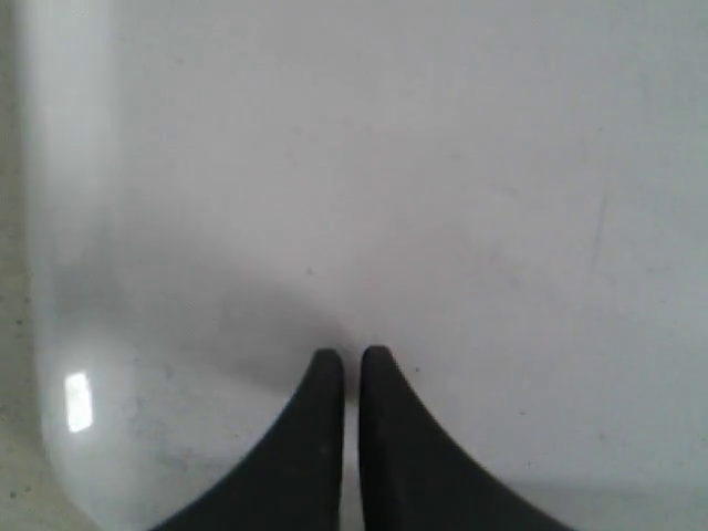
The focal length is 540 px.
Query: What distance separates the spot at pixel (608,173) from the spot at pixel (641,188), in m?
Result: 0.007 m
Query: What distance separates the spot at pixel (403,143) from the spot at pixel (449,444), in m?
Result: 0.068 m
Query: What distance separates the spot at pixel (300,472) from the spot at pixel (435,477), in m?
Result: 0.018 m
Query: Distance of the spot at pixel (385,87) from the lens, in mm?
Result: 122 mm
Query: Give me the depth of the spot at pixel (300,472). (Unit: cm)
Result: 7.2 cm
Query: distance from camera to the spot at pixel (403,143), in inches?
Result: 4.9 in
